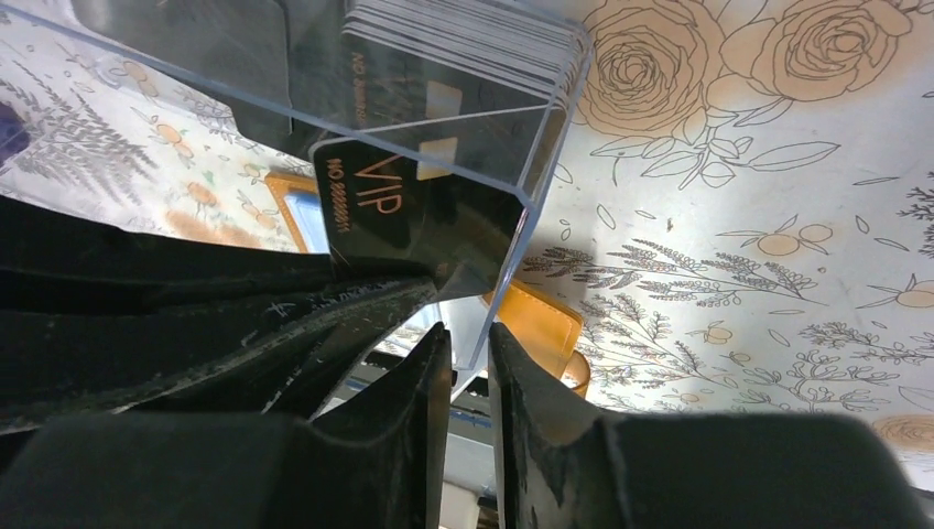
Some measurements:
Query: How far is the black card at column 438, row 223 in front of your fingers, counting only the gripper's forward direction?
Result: 0.7 in
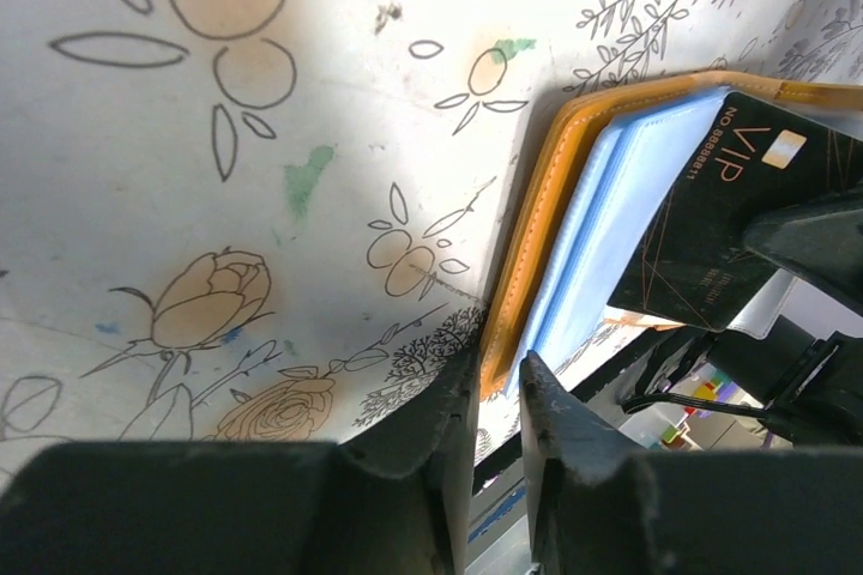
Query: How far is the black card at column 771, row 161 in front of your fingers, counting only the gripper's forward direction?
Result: 2.2 in
